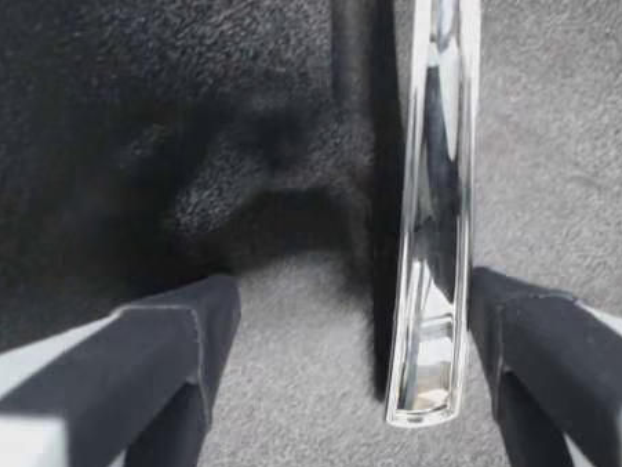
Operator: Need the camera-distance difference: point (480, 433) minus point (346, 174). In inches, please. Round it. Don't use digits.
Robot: one inch
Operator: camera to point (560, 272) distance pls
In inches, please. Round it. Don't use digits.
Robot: seven inches
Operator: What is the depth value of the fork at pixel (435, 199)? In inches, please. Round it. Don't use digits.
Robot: six inches
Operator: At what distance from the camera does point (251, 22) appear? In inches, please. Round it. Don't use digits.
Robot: six inches
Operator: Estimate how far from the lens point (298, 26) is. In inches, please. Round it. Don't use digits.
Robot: six inches
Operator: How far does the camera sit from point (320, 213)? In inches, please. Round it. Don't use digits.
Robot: six inches
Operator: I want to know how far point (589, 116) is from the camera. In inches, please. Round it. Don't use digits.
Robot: six inches
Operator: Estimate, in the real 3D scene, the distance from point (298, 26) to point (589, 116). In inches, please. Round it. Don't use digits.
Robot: two inches
